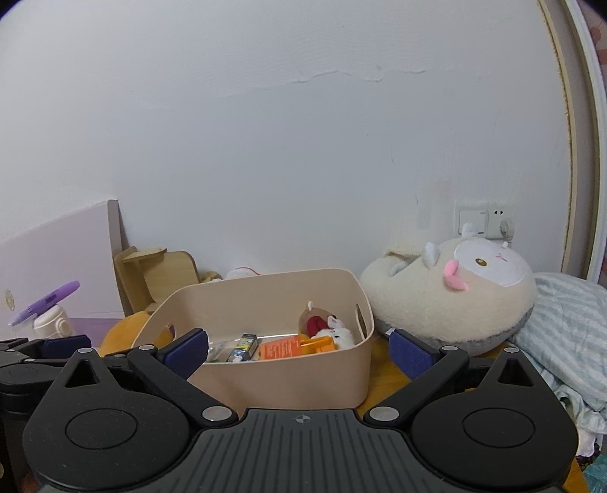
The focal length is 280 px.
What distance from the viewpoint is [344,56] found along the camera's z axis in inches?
18.37

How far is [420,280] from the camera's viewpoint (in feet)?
1.18

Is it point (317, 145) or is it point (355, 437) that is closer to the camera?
point (355, 437)

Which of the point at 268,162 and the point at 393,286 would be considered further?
the point at 268,162

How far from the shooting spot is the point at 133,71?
48.0 cm

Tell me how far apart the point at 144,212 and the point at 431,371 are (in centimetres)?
68.5

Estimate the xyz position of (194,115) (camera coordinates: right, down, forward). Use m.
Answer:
(-0.235, -0.326, 0.523)

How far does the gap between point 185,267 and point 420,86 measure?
0.63m

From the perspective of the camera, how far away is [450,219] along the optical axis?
21.78 inches

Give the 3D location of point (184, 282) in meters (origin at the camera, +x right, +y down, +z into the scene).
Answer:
(-0.254, 0.039, 0.578)

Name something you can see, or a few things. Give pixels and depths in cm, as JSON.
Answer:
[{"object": "large cream plush", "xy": [455, 300], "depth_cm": 31.2}]

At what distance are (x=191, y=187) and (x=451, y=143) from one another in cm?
57.2

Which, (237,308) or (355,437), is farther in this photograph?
(237,308)

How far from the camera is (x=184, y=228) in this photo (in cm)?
60.1

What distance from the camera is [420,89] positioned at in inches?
18.84

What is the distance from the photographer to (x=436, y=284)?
1.110ft

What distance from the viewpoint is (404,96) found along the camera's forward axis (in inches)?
19.20

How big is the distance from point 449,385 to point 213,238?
593 mm
